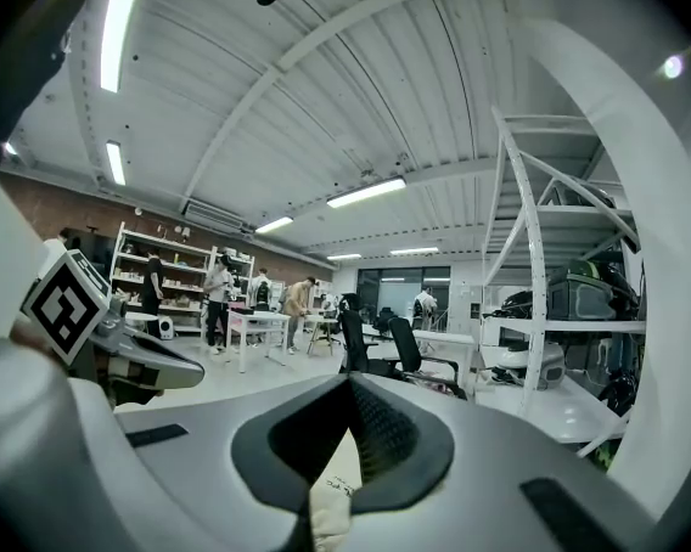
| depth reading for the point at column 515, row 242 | 0.69 metres. |
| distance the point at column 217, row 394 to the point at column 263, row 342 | 2.43 metres. |
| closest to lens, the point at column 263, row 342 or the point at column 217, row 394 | The point at column 217, row 394. |
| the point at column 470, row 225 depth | 3.34 metres. |
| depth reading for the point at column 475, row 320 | 4.06 metres. |
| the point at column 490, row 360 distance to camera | 1.27 metres. |
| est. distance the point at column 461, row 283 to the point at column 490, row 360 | 3.56 metres. |
